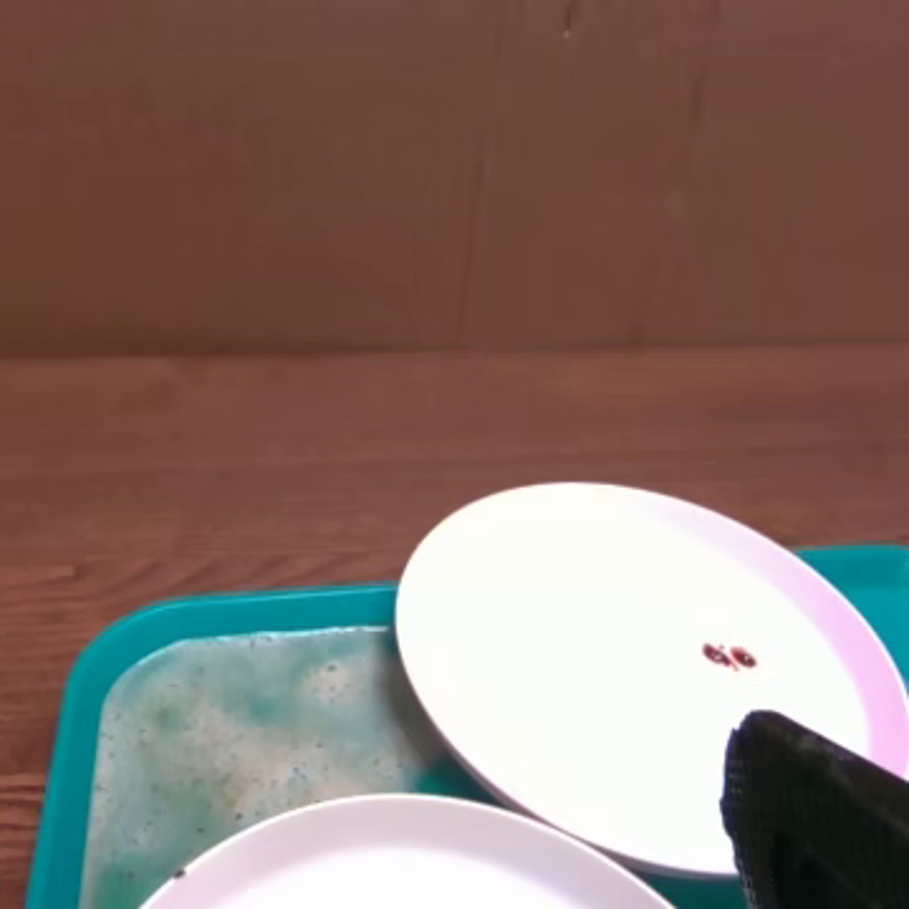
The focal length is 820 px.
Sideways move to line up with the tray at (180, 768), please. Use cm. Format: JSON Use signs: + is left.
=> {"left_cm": 5}
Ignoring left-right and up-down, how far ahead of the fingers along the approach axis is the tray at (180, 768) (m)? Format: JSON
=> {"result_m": 0.14}
